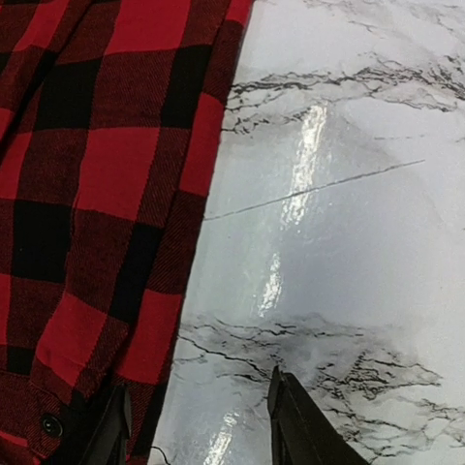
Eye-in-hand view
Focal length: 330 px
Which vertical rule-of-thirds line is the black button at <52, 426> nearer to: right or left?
left

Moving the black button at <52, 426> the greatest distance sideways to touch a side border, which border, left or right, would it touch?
right

